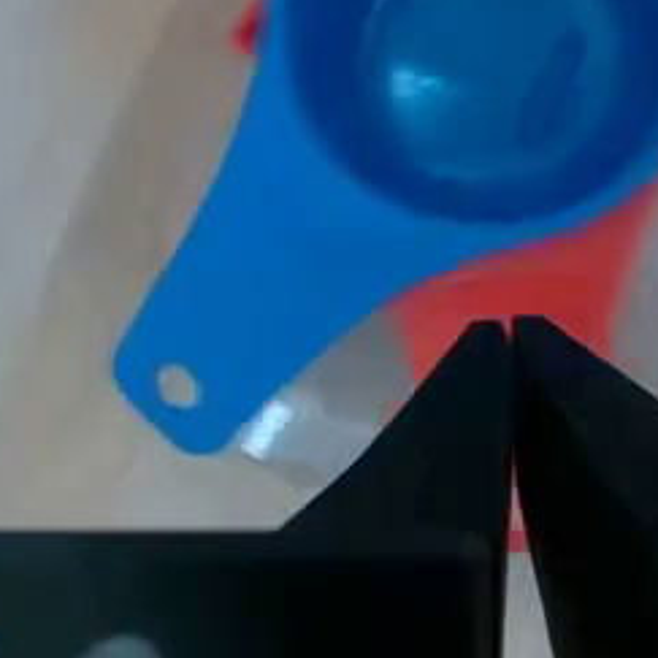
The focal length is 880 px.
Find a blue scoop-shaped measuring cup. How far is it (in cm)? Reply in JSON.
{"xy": [434, 17], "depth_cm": 17.8}
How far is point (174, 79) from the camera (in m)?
0.224
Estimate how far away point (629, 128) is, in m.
0.164
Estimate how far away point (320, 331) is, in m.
0.161
